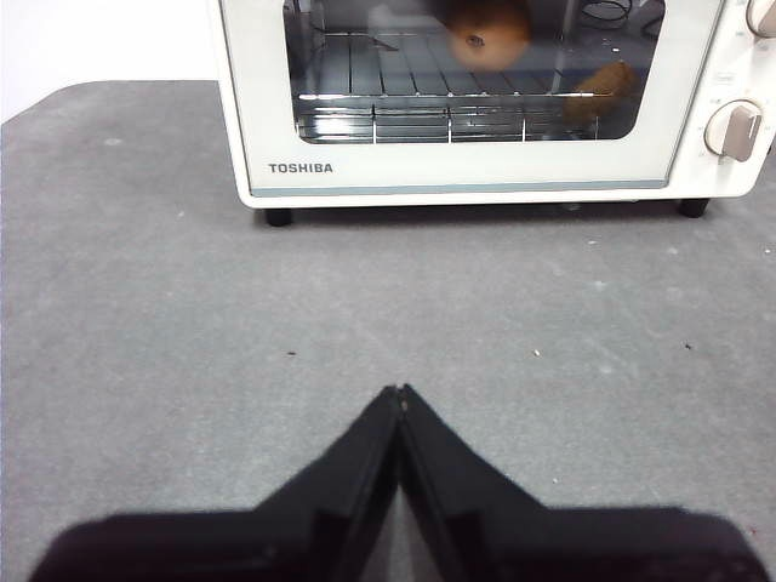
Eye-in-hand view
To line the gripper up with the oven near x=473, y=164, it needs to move 0.051m to the right.
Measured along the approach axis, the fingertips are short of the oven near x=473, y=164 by 0.281m.
